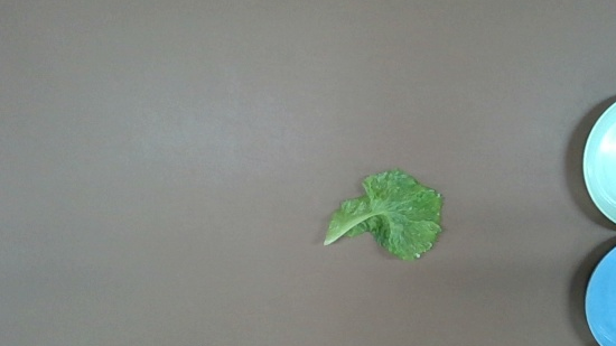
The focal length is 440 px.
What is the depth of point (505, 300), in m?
0.637
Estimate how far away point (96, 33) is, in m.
0.604
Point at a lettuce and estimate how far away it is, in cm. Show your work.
Location: (399, 211)
Edge pixels: (341, 203), (439, 222)
Size in the image = √((439 − 341)² + (222 − 203)²) = 100 px
Actual size ≈ 14.1 cm
Distance = focal length × actual size / size in the image = 440 × 14.1 / 100 = 62.0 cm
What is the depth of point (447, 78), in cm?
60.6
